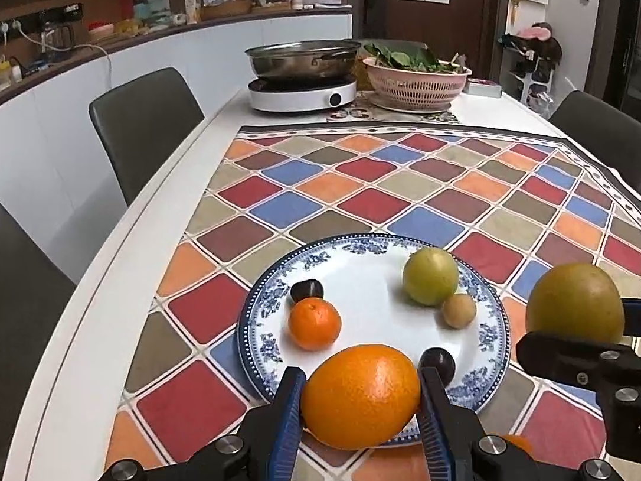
[INFO] the small orange at <313, 319> physical width: 3.8 centimetres
[INFO] larger camera distance the small orange at <313, 319> or the blue-rimmed white plate at <359, 269>: The blue-rimmed white plate
[INFO] d(the small orange at <313, 319>, the blue-rimmed white plate at <359, 269>): 9.8 centimetres
[INFO] the small tan fruit at <460, 306> depth (from camera): 28.8 centimetres
